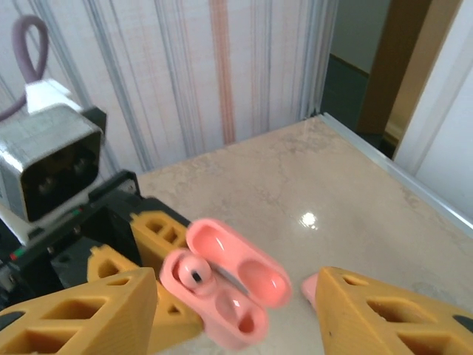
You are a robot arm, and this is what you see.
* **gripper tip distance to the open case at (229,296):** 5.8 centimetres
